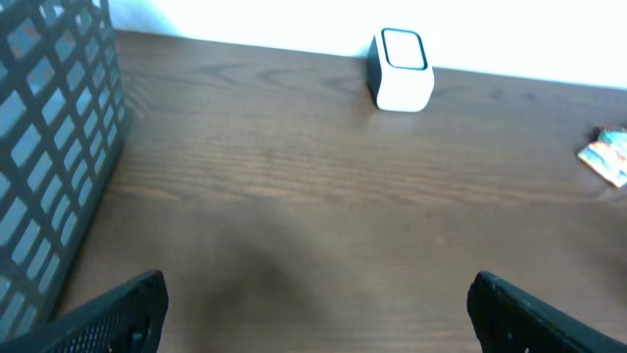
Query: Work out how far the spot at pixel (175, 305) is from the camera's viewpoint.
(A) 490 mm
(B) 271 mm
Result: B
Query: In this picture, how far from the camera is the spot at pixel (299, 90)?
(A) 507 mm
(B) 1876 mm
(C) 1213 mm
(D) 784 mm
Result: A
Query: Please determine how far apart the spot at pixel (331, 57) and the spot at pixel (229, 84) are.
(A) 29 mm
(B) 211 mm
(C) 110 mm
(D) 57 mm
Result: B
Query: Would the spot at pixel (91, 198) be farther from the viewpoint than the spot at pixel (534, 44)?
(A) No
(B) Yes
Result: A
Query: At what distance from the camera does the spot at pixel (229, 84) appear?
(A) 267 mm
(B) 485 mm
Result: B
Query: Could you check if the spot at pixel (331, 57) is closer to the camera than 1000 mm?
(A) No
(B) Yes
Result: B
